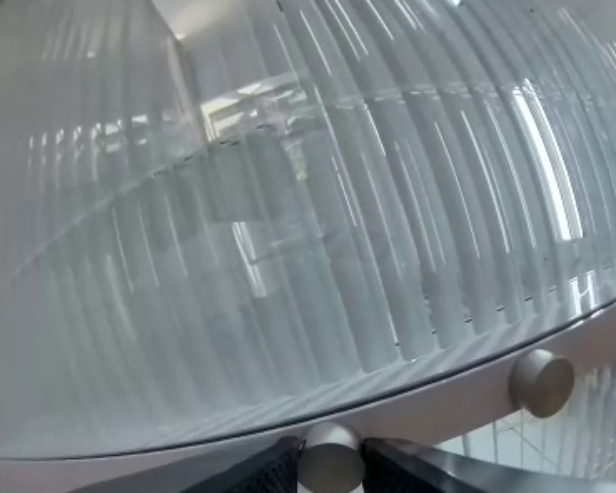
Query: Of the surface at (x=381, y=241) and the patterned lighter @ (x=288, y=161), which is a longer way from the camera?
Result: I can't see the patterned lighter here.
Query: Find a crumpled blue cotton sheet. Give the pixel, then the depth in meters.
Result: This image doesn't seem to have a crumpled blue cotton sheet in it.
